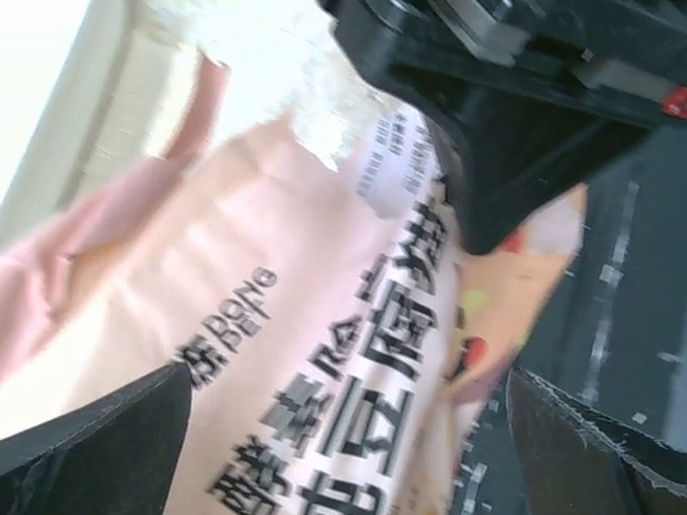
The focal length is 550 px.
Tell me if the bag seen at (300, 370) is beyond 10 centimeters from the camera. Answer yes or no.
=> yes
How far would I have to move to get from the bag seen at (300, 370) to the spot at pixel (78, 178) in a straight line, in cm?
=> Roughly 24.0 centimeters in a straight line.
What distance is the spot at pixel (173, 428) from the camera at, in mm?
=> The camera is 135 millimeters from the spot at pixel (173, 428).
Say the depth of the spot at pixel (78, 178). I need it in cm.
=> The camera is 34.9 centimeters from the spot at pixel (78, 178).
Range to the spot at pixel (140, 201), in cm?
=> 18.5 centimeters.
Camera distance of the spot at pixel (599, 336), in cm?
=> Its depth is about 31.2 centimeters.
